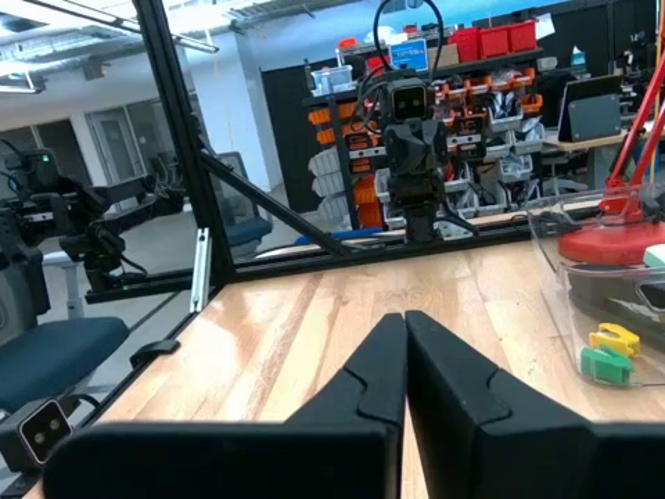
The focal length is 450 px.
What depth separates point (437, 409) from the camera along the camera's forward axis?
75 mm

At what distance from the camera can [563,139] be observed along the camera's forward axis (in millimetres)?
2105

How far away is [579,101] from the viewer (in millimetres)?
2007

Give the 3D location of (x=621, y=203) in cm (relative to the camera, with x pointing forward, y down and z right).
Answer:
(60.2, -6.5, 40.4)

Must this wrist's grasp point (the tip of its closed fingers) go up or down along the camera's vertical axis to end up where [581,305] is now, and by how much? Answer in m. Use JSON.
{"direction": "down", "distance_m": 0.033}

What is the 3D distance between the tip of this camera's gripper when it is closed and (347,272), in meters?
0.644

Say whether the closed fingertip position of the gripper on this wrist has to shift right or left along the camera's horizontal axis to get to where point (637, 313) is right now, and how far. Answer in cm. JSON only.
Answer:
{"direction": "right", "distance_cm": 25.5}

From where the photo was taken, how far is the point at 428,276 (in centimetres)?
65.8

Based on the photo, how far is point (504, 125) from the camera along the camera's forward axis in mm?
2127

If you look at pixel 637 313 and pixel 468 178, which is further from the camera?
pixel 468 178

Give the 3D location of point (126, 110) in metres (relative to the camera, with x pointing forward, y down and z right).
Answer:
(4.872, -1.476, -2.175)

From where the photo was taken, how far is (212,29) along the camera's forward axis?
495.7 cm

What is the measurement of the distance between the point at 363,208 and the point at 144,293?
2.101 metres

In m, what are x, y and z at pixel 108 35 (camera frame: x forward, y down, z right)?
(4.572, -2.129, -2.219)

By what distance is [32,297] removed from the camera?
1774 millimetres

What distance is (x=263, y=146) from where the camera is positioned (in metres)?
5.148

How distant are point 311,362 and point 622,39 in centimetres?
500.6

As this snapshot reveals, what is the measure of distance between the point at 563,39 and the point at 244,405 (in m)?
5.025

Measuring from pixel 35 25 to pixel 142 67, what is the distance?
3.032ft

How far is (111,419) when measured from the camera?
1.534ft

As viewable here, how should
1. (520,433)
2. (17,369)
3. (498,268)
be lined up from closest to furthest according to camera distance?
(520,433) → (498,268) → (17,369)

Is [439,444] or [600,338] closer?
[439,444]

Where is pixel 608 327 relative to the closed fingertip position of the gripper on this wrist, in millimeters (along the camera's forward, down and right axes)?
(277, 51, 231)

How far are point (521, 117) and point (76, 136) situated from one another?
4.679 m

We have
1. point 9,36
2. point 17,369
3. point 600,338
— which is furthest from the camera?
point 9,36

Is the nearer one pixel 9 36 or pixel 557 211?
pixel 557 211

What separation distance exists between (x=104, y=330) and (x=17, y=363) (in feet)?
0.836
